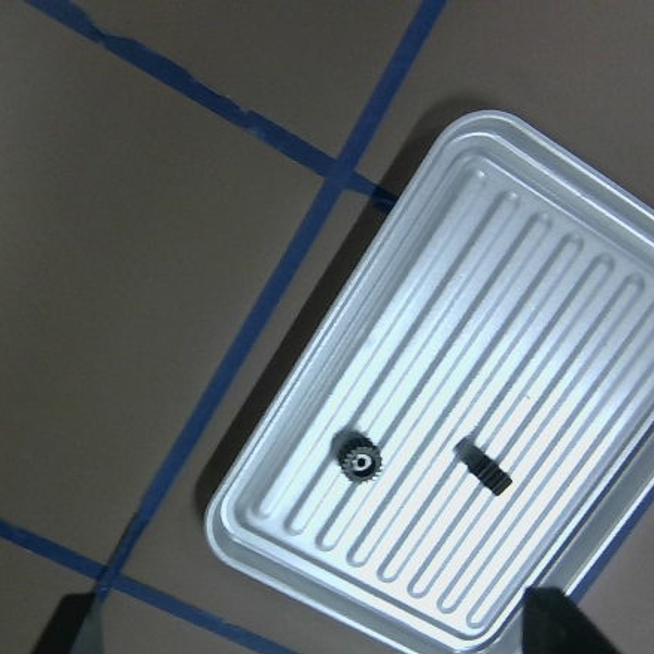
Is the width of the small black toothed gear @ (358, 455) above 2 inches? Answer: nope
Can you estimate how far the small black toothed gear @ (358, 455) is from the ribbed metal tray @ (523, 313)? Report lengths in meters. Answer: Roughly 0.109 meters.
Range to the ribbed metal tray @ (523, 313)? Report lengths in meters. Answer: About 0.348 meters.
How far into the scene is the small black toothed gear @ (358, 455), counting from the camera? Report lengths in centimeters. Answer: Close to 34.9 centimeters.
